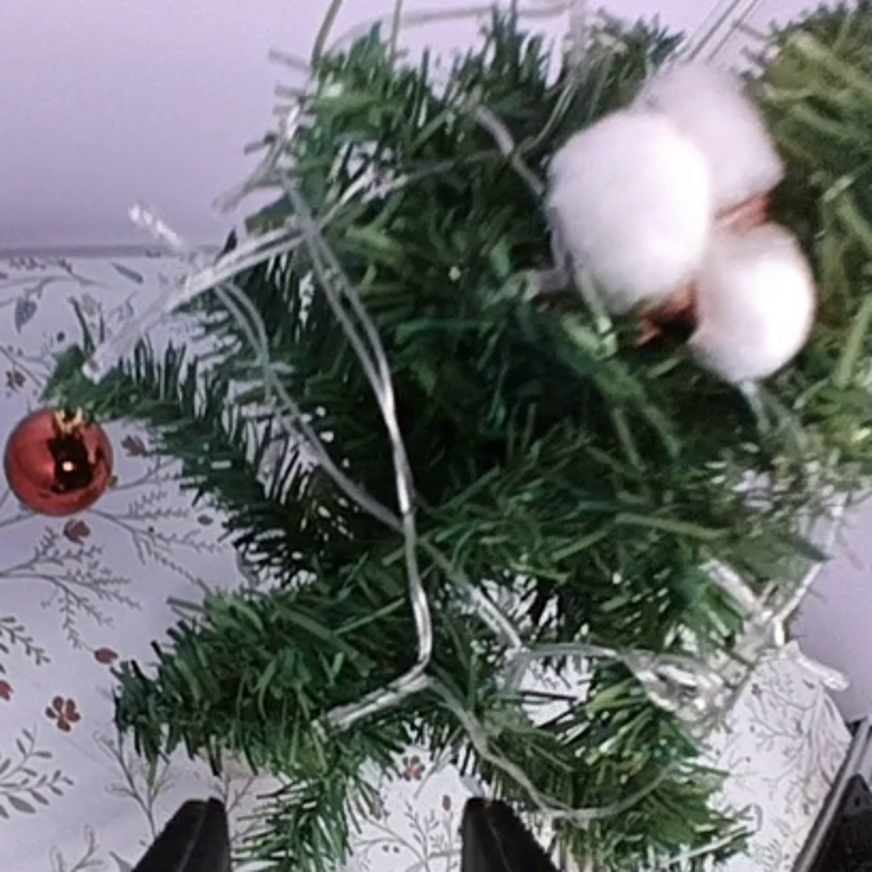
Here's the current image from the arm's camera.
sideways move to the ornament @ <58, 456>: 0.115 m to the left.
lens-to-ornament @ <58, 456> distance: 0.276 m.
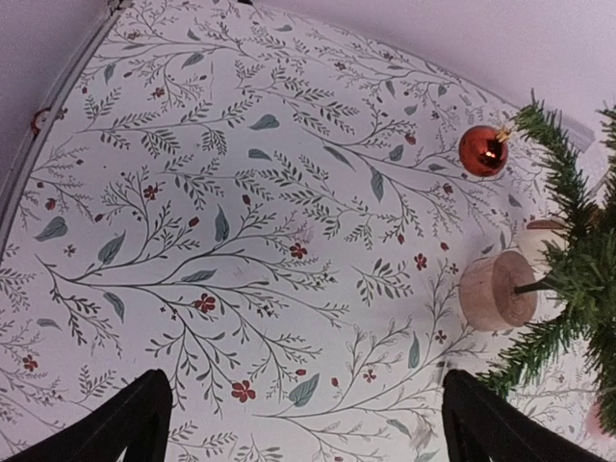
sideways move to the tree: 0.195 m to the right.
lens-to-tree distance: 0.174 m.
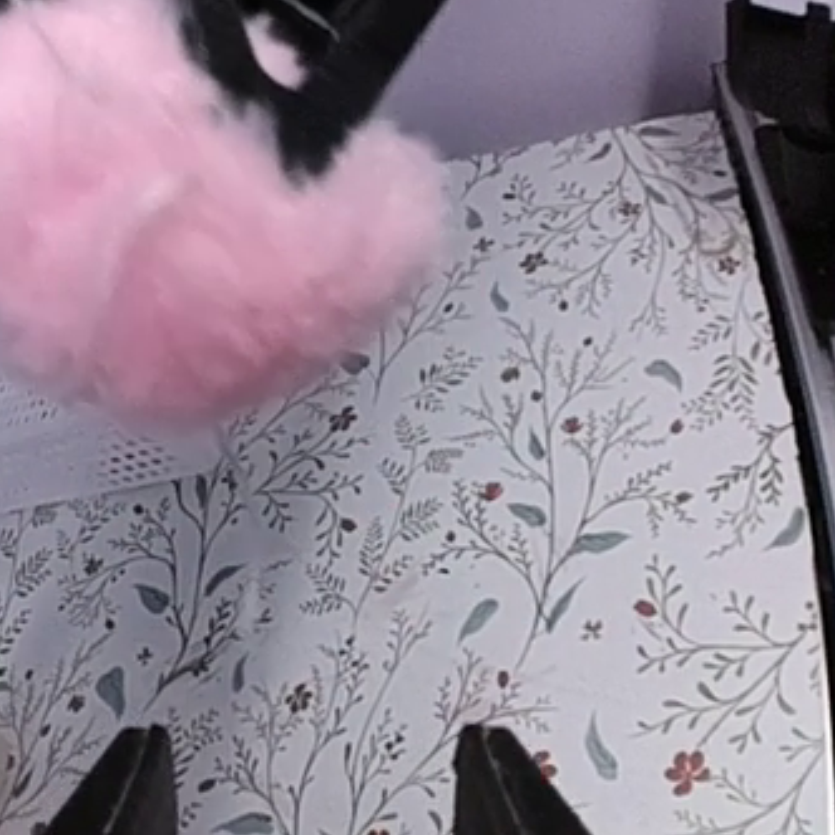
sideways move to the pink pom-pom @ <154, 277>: 0.015 m to the left.
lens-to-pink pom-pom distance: 0.078 m.
